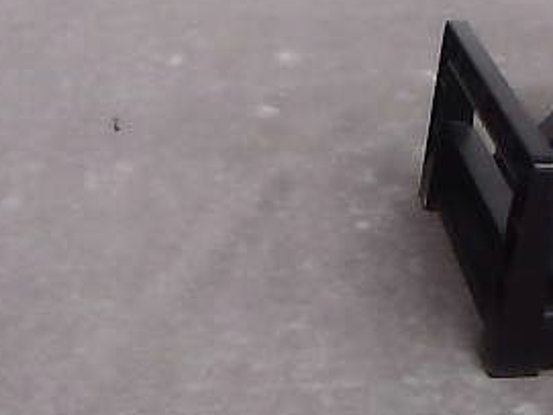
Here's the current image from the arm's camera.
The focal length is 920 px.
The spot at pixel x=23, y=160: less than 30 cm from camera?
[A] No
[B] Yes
[A] No
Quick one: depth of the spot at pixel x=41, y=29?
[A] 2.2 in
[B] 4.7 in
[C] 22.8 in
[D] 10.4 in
[C] 22.8 in
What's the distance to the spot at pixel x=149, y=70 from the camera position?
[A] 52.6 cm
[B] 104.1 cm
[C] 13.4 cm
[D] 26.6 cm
[A] 52.6 cm
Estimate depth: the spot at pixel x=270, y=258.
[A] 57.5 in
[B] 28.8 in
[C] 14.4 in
[C] 14.4 in
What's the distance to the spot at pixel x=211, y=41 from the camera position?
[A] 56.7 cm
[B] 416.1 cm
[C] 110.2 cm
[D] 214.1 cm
[A] 56.7 cm
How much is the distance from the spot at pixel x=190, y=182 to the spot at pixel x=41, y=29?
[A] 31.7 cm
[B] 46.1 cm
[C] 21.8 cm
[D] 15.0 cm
[C] 21.8 cm
